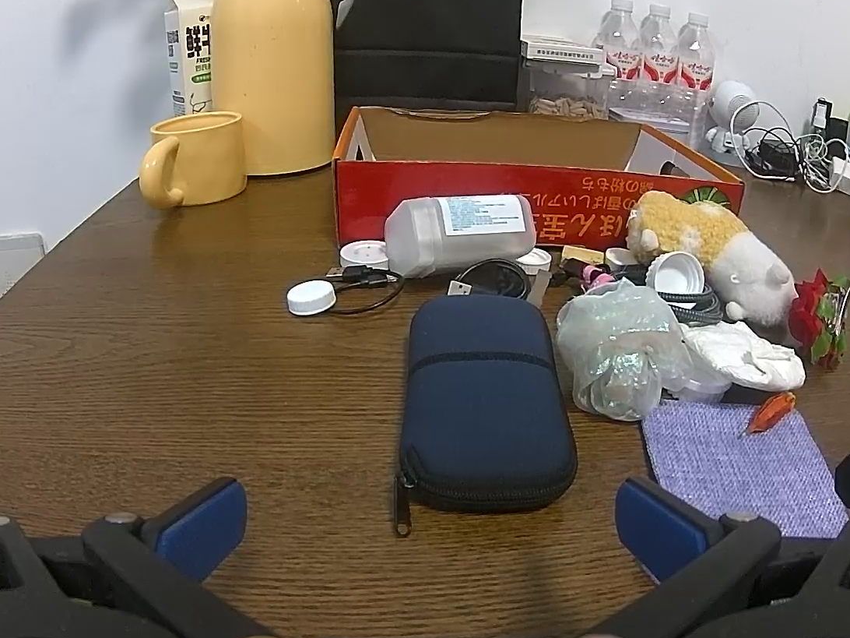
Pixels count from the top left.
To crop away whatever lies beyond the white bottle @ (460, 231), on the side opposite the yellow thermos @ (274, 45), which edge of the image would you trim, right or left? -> Right
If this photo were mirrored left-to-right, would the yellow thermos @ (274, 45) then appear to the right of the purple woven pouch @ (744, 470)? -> Yes
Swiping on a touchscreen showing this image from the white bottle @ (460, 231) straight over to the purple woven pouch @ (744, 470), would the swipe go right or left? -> Right
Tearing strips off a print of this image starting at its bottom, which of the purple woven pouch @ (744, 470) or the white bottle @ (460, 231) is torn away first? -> The purple woven pouch
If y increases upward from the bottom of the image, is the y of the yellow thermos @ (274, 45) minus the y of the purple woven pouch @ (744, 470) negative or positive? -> Positive
